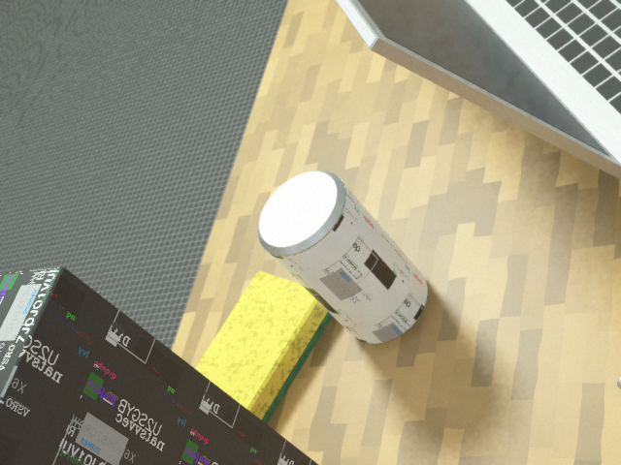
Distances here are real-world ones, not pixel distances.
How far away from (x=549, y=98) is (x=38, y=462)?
1.499 ft

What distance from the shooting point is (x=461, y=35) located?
0.68m

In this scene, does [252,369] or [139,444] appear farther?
[252,369]

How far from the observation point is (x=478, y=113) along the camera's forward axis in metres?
0.76

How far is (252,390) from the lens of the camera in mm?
689

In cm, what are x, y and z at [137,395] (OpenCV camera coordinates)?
(-7.0, 6.6, 39.6)

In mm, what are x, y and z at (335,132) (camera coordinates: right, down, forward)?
(21, -87, 849)

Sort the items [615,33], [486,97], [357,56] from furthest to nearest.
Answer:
[357,56]
[615,33]
[486,97]

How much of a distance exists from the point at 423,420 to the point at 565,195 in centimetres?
18.4

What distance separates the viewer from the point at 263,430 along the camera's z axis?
45.8 centimetres

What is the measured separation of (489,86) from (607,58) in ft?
0.52

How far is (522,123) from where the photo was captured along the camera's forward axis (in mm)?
591

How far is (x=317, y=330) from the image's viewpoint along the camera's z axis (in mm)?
715

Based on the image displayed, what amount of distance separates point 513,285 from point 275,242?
0.16 meters

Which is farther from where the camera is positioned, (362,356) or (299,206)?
(362,356)

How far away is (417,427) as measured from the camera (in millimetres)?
626

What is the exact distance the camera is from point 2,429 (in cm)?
34.3
